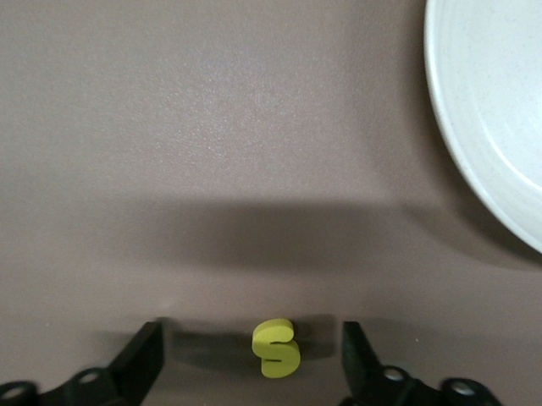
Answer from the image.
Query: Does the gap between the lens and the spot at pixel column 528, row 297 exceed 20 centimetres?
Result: no
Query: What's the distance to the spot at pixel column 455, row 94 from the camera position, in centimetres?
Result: 12.8 centimetres
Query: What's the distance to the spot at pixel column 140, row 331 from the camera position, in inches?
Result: 5.4 inches
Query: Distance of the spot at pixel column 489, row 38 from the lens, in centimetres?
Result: 13.6 centimetres
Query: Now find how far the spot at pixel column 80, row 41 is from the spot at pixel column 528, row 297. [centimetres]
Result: 23.3 centimetres
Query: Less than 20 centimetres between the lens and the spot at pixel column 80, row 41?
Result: yes
